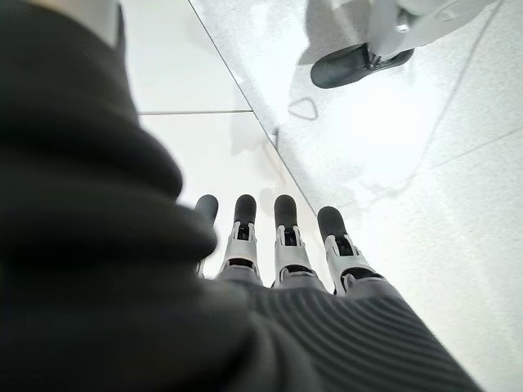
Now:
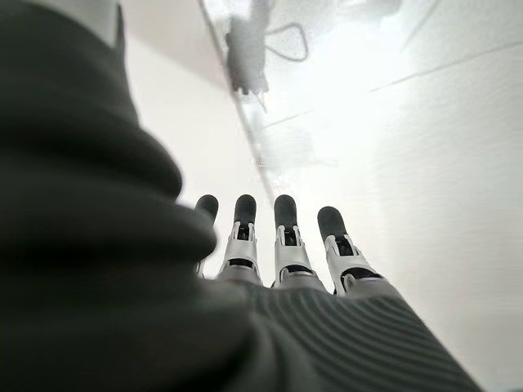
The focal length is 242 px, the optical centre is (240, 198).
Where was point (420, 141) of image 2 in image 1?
[515, 204]
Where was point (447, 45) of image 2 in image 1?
[514, 109]
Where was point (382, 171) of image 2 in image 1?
[478, 240]
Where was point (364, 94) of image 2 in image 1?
[436, 167]
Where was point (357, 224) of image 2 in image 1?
[464, 302]
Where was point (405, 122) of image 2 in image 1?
[491, 187]
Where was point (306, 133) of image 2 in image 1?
[378, 212]
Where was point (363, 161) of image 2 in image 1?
[453, 232]
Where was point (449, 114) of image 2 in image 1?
out of view
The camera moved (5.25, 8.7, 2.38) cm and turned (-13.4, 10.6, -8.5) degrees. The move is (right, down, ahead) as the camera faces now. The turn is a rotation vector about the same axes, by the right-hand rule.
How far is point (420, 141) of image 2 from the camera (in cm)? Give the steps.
Same point in image 1: (515, 204)
Lens distortion: too large to triangulate
Depth ≈ 51.1 cm
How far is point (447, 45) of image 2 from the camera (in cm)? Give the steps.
Same point in image 1: (514, 109)
Lens distortion: too large to triangulate
Depth ≈ 42.9 cm
